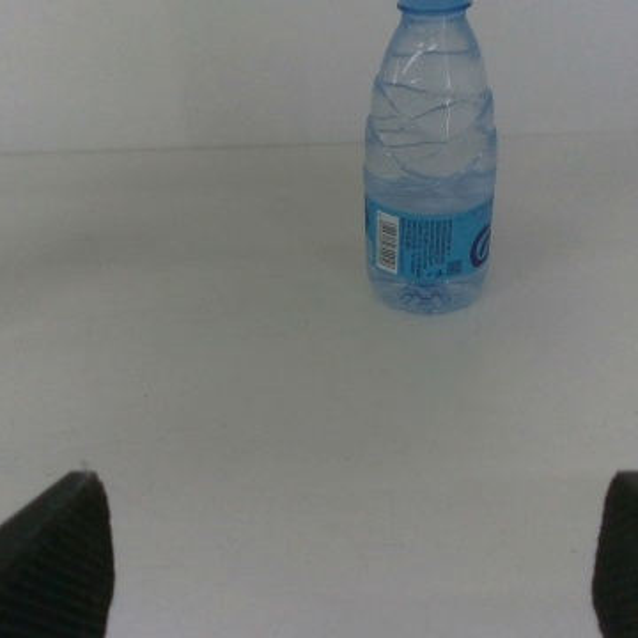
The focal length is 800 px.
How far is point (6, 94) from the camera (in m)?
0.612
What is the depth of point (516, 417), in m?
0.360
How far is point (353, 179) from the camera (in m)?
0.565
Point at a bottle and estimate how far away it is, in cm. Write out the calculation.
Pixel: (431, 133)
Edges: (365, 156), (495, 156)
Size in pixels = 495 − 365 = 130 px
Actual size ≈ 6.1 cm
Distance from the camera = focal length × actual size ÷ size in pixels = 800 × 6.1 ÷ 130 = 37.5 cm
